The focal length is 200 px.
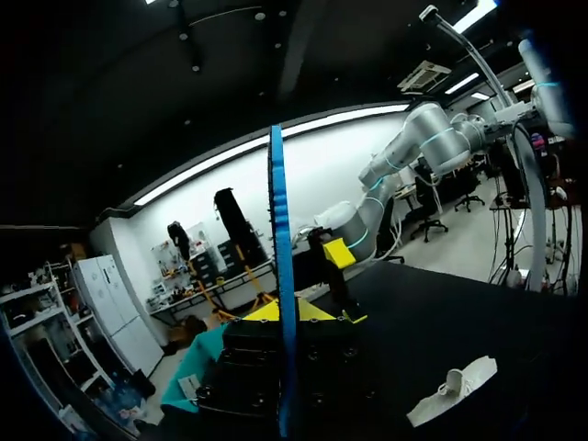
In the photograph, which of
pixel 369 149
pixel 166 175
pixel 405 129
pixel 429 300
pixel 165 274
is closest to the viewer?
pixel 405 129

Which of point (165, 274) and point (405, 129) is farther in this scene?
point (165, 274)

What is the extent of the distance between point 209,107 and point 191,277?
2733mm

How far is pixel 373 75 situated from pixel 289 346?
15.662 feet

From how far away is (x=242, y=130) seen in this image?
2.816 m

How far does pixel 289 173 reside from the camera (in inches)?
128.24

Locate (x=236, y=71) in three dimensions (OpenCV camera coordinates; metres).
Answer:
(-0.757, -2.100, 1.945)

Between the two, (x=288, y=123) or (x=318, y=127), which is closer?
(x=288, y=123)

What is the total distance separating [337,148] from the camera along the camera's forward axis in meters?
3.391

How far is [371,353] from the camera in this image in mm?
418

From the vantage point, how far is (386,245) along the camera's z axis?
2.305m

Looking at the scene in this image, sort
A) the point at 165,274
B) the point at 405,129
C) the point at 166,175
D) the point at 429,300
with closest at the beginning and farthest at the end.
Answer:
1. the point at 405,129
2. the point at 429,300
3. the point at 166,175
4. the point at 165,274

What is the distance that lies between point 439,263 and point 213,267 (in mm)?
3025

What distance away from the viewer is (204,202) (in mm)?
3080

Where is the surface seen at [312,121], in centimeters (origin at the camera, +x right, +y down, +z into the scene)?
(35.8, -179.4, 301.3)

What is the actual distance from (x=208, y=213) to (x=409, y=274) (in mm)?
3086

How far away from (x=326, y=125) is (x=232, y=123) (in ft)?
5.701

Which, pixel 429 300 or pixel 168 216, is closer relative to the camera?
pixel 429 300

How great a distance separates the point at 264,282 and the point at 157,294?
6.535 ft

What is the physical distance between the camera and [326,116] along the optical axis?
9.874 ft

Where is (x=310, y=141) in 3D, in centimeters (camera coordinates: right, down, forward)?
(34.6, -153.2, 332.9)

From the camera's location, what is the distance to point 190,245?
2.985m

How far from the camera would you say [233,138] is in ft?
9.186
